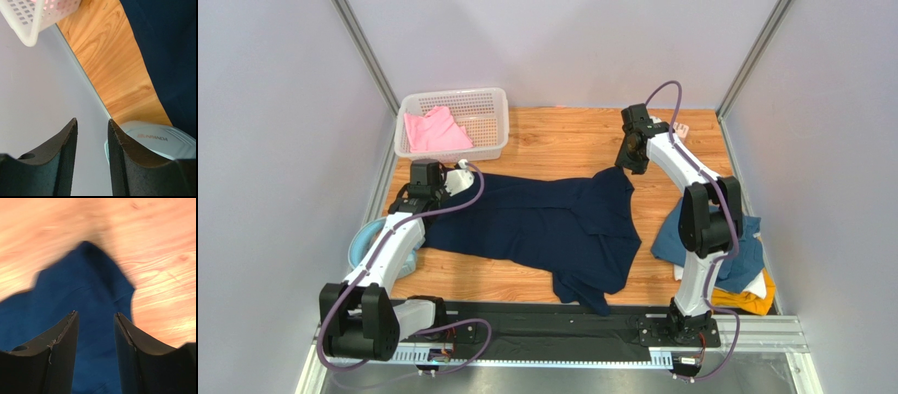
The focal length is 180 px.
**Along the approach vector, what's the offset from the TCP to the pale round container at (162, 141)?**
17 millimeters

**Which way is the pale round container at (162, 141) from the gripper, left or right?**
right

